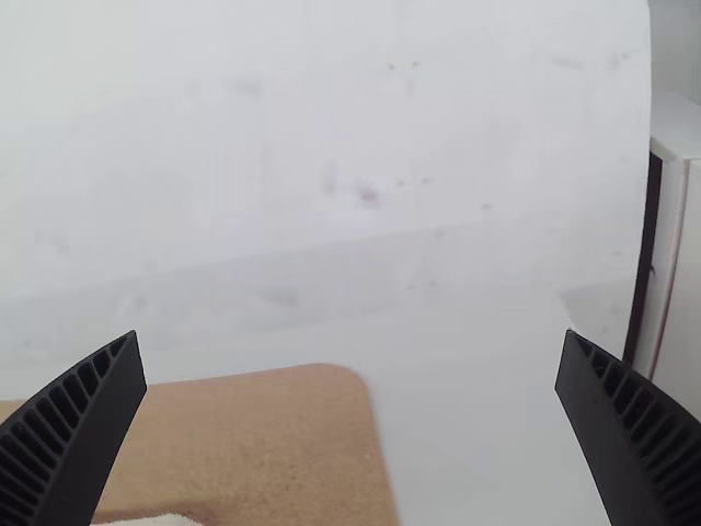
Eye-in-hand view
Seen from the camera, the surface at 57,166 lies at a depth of 68.9 centimeters.
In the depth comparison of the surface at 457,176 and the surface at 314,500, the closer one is the surface at 314,500.
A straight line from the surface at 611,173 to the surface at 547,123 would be 13.2 centimeters long.
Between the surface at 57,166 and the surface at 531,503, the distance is 67.8 centimeters.
